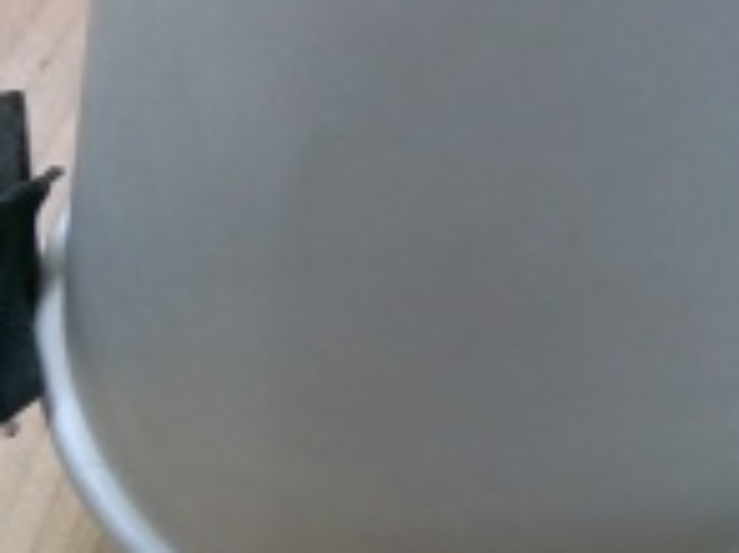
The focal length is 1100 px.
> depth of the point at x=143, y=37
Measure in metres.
Its depth is about 0.066 m.
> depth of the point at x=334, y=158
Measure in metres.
Its depth is about 0.061 m.
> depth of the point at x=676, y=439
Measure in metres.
Its depth is about 0.071 m.
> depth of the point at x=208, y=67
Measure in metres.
Its depth is about 0.063 m.
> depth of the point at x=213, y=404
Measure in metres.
Its depth is about 0.077 m.
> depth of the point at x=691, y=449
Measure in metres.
Its depth is about 0.072 m.
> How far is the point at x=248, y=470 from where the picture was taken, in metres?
0.078 m.
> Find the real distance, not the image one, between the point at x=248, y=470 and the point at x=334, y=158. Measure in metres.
Somewhere around 0.027 m.
